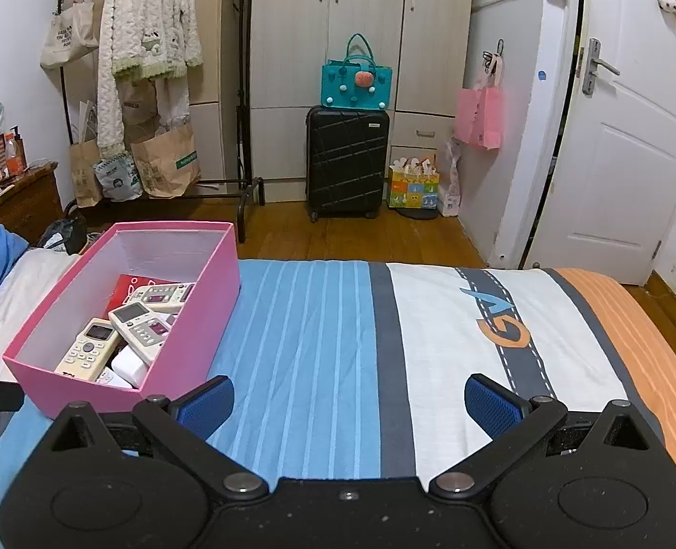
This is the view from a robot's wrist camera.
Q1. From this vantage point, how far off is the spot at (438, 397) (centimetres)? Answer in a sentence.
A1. Its depth is about 37 centimeters.

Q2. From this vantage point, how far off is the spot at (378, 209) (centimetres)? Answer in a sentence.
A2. Its depth is about 177 centimeters.

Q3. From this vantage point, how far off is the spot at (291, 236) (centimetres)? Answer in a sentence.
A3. Its depth is about 162 centimeters.

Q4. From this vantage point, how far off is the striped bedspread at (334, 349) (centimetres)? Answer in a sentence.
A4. Its depth is about 44 centimeters.

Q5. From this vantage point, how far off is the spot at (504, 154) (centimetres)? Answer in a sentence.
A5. Its depth is about 132 centimeters.

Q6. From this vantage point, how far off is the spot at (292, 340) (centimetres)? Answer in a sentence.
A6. Its depth is about 45 centimeters.

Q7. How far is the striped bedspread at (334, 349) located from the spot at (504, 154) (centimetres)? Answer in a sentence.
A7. It comes to 127 centimeters.

